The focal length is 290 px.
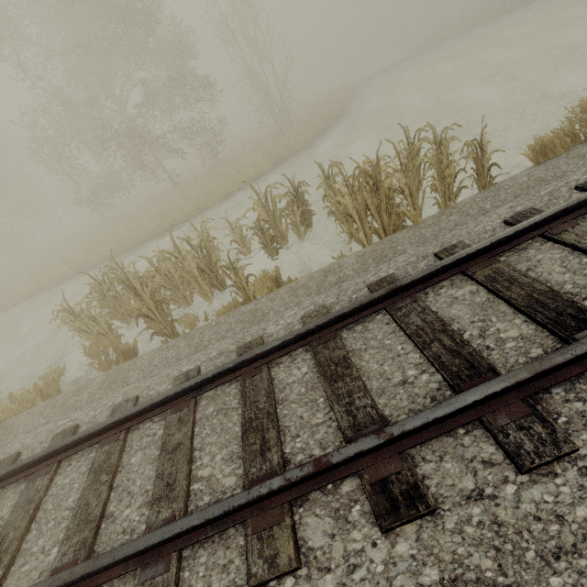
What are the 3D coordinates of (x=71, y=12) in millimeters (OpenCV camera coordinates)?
(-11675, -14756, 15406)

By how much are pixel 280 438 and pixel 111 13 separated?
21.5m

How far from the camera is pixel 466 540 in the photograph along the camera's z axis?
180cm

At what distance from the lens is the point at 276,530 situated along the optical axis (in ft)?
7.18

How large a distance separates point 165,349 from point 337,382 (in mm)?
3502

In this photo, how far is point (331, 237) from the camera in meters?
7.76

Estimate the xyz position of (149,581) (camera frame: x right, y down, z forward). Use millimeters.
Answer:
(-1118, 2232, 2271)

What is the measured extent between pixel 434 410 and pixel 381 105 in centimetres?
2168

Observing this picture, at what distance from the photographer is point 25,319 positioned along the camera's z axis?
13633mm

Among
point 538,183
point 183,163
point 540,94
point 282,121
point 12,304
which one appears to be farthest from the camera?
point 183,163

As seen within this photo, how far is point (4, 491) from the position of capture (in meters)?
3.83

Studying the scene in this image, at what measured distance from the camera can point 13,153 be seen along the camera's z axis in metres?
30.1

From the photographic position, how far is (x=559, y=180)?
4.29 m

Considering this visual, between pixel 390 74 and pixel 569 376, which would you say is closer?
pixel 569 376

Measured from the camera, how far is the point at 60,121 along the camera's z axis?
725 inches

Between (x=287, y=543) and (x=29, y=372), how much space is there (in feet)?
33.3

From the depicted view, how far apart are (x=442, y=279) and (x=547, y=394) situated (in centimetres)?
157

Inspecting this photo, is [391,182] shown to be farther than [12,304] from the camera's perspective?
No

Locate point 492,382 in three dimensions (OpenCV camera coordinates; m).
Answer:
(1.50, 0.67, 2.20)

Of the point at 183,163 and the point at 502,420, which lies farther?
the point at 183,163

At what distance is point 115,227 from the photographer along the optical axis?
20.7m

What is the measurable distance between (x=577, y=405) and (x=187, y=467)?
332 centimetres

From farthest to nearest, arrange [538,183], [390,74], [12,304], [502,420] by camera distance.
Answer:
[390,74] → [12,304] → [538,183] → [502,420]
